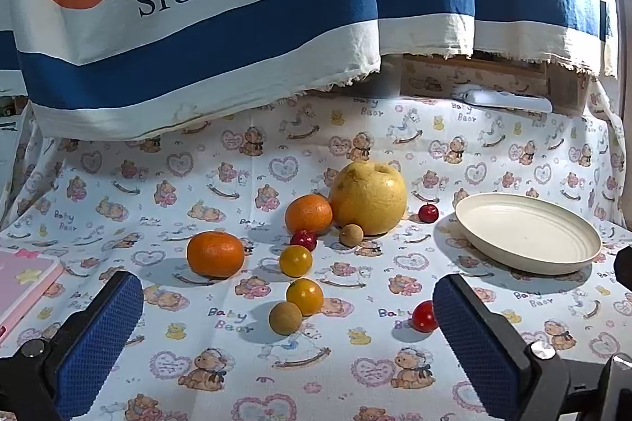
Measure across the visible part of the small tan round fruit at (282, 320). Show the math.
True size ≈ 2.4 cm
Endpoints: (272, 331), (297, 306)
Size in pixels = √((297 − 272)² + (331 − 306)²) = 35 px
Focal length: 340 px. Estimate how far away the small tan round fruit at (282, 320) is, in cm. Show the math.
Distance from the camera = focal length × true size ÷ size in pixels = 340 × 2.4 ÷ 35 = 23.3 cm
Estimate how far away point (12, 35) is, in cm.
37.5
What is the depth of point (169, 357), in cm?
19.8
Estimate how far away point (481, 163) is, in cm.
42.0
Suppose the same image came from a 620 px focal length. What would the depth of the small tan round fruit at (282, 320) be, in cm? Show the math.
Distance from the camera = focal length × true size ÷ size in pixels = 620 × 2.4 ÷ 35 = 42.5 cm
